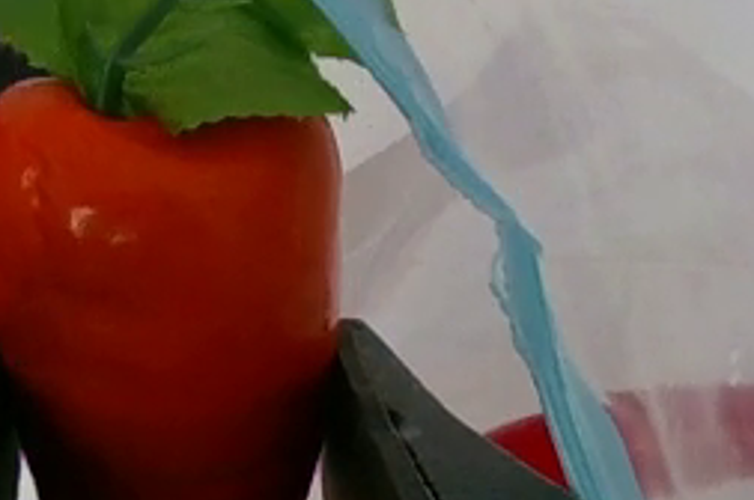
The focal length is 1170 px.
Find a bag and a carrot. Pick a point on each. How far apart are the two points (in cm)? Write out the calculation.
Bag: at (633, 278), depth: about 31.7 cm
Carrot: at (150, 191), depth: about 11.2 cm
Gap across the image: about 12.4 cm
Depth gap = 31.7 - 11.2 = 20.5 cm
Total distance = sqrt(gap across the image^2 + depth gap^2) = sqrt(12.4^2 + 20.5^2) = 24.0 cm
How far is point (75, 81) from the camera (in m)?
0.12
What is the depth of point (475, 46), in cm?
35.6
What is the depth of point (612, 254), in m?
0.32
